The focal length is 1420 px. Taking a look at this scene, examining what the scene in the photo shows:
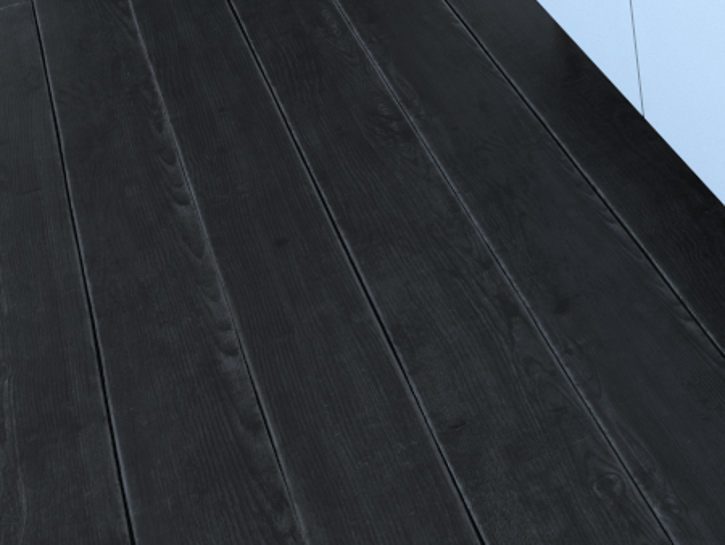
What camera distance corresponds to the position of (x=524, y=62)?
2.24 m

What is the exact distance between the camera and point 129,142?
2.28 meters

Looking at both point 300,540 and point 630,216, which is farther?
point 630,216

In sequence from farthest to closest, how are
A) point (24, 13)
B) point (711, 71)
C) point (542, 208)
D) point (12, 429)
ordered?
point (24, 13), point (542, 208), point (12, 429), point (711, 71)

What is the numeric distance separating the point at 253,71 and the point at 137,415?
770 millimetres

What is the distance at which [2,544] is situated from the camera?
5.53 ft

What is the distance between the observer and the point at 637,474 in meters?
1.56

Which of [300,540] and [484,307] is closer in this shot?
[300,540]

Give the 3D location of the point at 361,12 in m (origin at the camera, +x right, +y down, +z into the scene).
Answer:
(0.00, -0.45, 2.47)

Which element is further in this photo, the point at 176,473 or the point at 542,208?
the point at 542,208

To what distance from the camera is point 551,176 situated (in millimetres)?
1994

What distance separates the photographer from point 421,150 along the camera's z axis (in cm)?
211

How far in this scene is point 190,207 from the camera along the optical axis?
6.93 feet

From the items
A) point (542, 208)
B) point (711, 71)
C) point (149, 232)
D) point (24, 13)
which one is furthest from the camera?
point (24, 13)

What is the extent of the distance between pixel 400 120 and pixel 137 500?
0.75m

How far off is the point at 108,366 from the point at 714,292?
765 mm

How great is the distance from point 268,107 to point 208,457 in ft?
2.41

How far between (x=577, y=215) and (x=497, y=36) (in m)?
0.51

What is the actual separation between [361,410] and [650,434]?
0.34m

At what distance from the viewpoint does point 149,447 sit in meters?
1.75

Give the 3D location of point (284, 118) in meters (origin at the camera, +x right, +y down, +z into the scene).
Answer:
(-0.13, -0.24, 2.28)

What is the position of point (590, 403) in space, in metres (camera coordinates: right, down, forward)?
(0.26, 0.15, 1.65)

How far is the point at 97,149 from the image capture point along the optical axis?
2.28 metres
